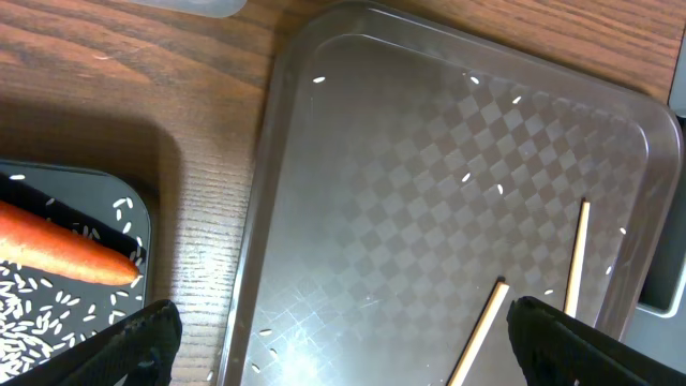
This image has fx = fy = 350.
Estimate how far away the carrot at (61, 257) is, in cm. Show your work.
Actual span: about 2.1 cm
Opposite edges: (55, 273), (71, 233)
Span in the image = sqrt((71 - 55)^2 + (273 - 233)^2) = 43 px
Depth = focal length * actual span / span in the image = 350 * 2.1 / 43 = 17.1 cm
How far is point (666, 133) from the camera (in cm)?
25.1
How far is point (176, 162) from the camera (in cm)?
19.4
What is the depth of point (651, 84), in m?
0.26
